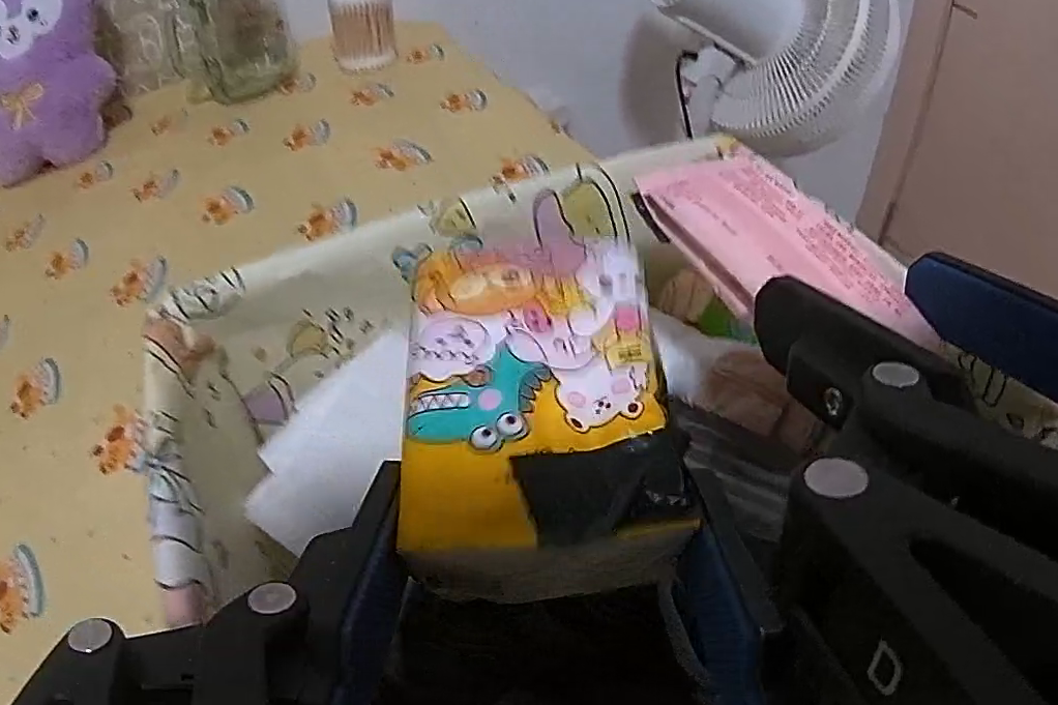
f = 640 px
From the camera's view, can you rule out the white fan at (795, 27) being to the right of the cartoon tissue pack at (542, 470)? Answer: no
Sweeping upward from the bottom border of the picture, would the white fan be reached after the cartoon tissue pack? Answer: yes
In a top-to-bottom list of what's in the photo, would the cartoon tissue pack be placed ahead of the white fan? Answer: no
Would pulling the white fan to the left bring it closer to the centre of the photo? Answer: yes
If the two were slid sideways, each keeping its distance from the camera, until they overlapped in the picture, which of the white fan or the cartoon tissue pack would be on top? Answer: the cartoon tissue pack
